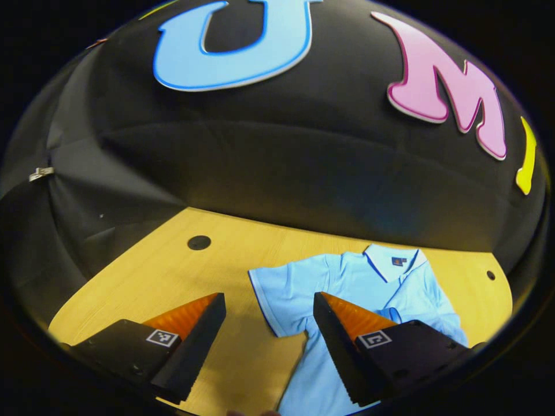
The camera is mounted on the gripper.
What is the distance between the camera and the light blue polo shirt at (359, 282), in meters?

0.297

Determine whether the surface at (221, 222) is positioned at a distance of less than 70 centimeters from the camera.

yes

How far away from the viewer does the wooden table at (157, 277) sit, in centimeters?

24.4

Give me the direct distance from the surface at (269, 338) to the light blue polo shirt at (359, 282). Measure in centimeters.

20.1

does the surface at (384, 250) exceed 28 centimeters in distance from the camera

yes

